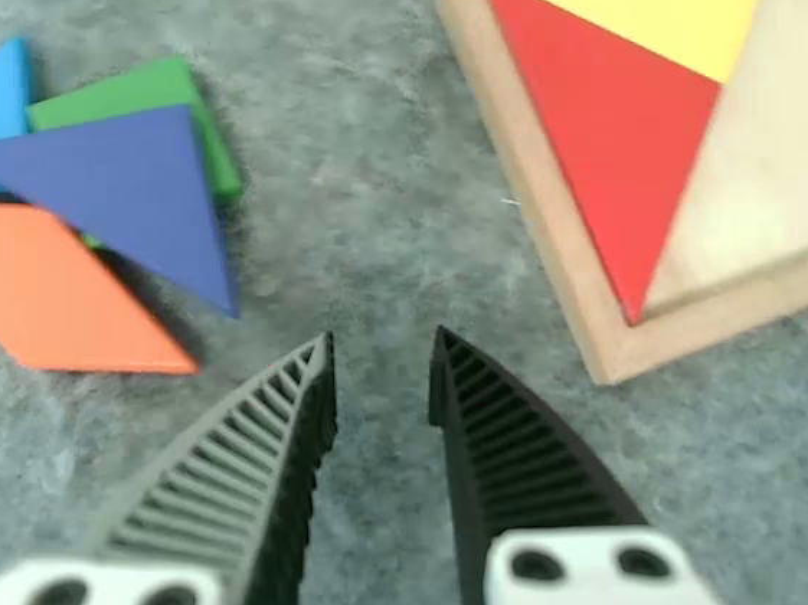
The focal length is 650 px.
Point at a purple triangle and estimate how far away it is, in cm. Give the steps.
Pixel: (123, 177)
Endpoints: (93, 235), (167, 107)
Span in the image = sqrt((167 - 93)^2 + (235 - 107)^2) = 148 px
Actual span: about 3.0 cm
Depth = focal length * actual span / span in the image = 650 * 3.0 / 148 = 13.2 cm
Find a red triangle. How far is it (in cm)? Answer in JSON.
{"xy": [625, 113], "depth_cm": 15.1}
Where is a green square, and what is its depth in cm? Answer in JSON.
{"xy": [162, 84], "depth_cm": 14.1}
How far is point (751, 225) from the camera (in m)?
0.152
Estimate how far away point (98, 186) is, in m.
0.128
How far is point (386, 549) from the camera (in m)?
0.133
